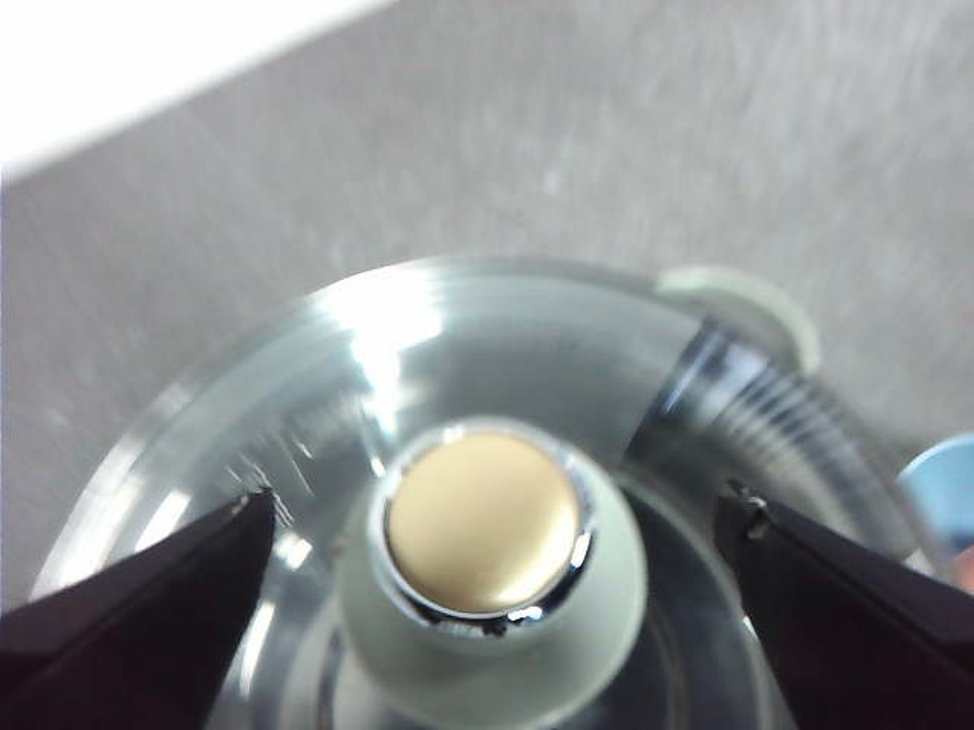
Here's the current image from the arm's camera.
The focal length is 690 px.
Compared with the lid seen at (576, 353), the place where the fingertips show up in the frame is lower.
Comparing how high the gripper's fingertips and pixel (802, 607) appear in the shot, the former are higher.
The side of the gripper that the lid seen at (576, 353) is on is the right.
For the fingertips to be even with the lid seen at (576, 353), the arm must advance 4.7in.
